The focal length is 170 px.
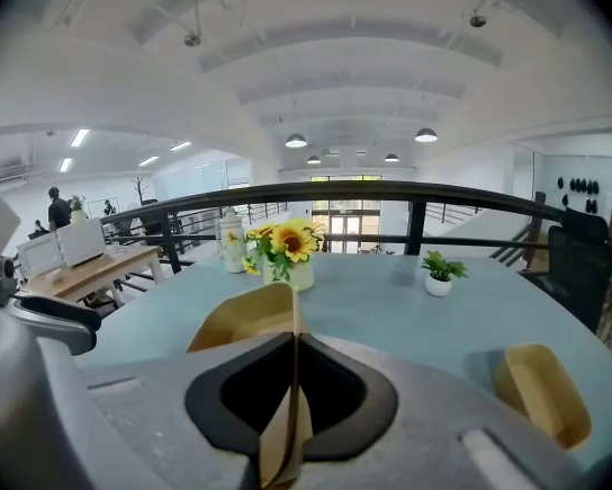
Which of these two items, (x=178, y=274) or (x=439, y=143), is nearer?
(x=178, y=274)

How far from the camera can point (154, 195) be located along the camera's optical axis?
4.512m

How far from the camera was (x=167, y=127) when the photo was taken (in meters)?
2.093

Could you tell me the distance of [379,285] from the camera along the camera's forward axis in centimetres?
40.2

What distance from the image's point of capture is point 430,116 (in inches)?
134.16

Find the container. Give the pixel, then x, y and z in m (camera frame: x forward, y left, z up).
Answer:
(237, 318), at (0.174, 0.076, -0.083)

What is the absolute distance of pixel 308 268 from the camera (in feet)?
1.277

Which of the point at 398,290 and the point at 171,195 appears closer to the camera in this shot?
the point at 398,290

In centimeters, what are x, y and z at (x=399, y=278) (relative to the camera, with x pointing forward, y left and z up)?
(42.6, -25.5, -9.0)

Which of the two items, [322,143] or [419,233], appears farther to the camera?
[322,143]

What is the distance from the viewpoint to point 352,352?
0.253 feet

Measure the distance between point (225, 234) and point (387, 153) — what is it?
21.692 feet

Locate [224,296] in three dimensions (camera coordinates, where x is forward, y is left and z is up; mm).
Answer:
(370, 194, -123)

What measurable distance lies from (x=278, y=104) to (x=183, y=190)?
3980 millimetres

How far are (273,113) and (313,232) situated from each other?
5174 mm

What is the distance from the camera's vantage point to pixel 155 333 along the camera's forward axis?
236 millimetres

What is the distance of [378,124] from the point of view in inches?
167.74

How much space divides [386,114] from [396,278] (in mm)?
5330
